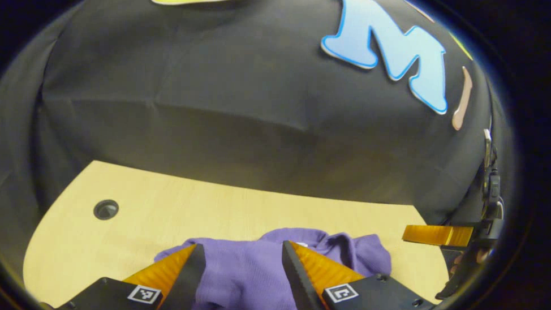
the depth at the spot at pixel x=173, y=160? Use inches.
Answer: 14.7 inches
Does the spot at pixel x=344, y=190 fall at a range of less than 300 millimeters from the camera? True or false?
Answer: false
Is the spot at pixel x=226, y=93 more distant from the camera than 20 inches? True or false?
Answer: false
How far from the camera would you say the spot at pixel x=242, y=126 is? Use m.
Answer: 0.354 meters
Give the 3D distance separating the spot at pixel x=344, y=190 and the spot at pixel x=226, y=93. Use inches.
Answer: 16.2 inches
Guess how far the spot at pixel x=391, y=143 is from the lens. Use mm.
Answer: 412 millimeters
